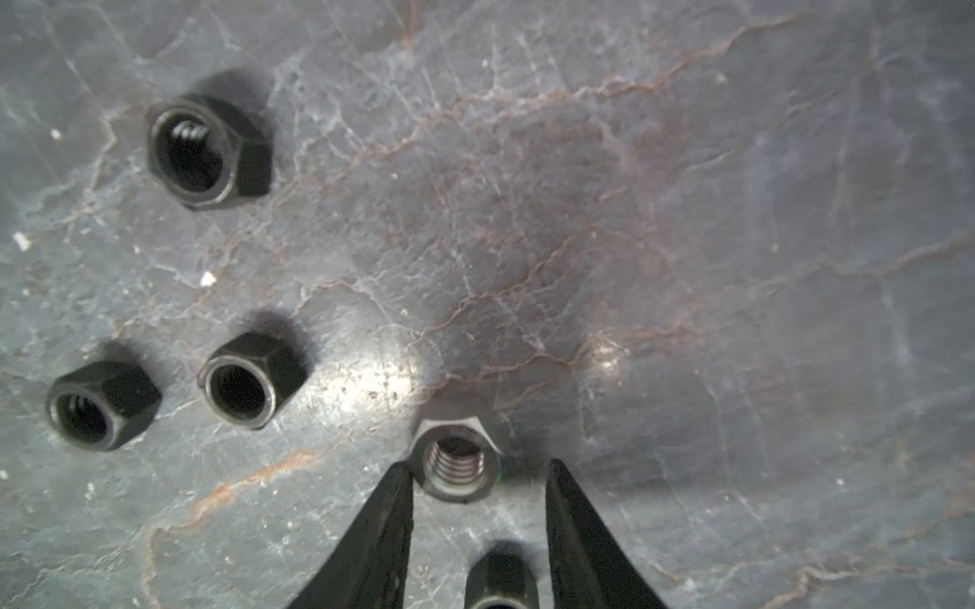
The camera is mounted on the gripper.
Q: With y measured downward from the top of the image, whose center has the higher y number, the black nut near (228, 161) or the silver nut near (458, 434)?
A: the silver nut
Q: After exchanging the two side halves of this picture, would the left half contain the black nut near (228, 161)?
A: no
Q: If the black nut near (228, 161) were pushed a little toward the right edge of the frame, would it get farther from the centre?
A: no
